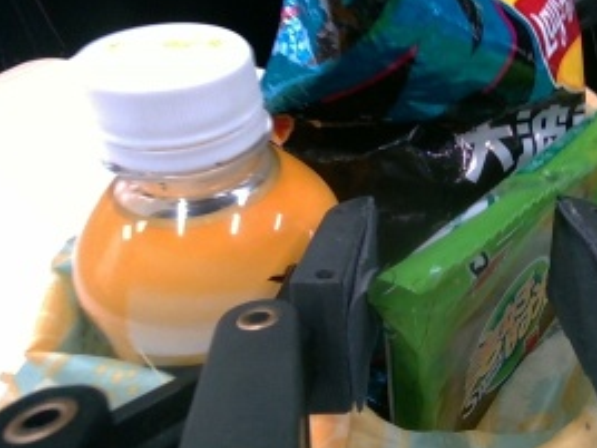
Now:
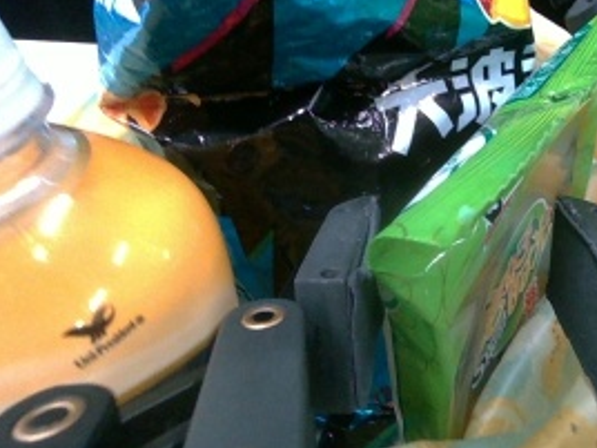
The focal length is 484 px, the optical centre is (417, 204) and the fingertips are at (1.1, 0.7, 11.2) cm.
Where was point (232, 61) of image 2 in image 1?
[363, 101]
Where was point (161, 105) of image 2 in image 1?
[290, 126]
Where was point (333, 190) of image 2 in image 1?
[409, 204]
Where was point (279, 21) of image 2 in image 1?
[411, 78]
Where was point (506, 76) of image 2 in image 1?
[559, 127]
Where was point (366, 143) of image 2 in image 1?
[447, 170]
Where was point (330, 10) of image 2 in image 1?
[448, 73]
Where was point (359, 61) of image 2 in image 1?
[455, 108]
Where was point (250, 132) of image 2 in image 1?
[360, 153]
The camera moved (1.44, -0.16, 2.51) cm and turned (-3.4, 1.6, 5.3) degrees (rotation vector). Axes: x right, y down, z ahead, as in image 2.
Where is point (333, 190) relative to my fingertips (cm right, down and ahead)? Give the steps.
In image 1: (409, 204)
Lens distortion: small
Corrected for the turn = (409, 204) rotated by (3.4, -1.6, -5.3) degrees = (394, 177)
Disparity in x = 394 - 333 = 61 px
Pixels from centre = 394 - 417 = -23 px
Depth = (focal length · move right - pixels from centre · move ahead) / disparity = (484 · 1.44 - (-23) · 2.51) / 61 = (696.96 - (-57.73)) / 61 = 754.69 / 61 = 12.4 cm
Right of the camera = (x - centre x) · depth / focal length = (333 - 417) · 12.4 / 484 = -2.2 cm
Down from the camera = (y - centre y) · depth / focal length = (190 - 204) · 12.4 / 484 = -0.4 cm
From the fingertips = (right, down, depth) - fingertips = (-2.2, -0.4, 12.4) - (1.1, 0.7, 11.2) = (-3.3, -1.1, 1.2) cm
Would the fingertips close on that exact spot? maybe
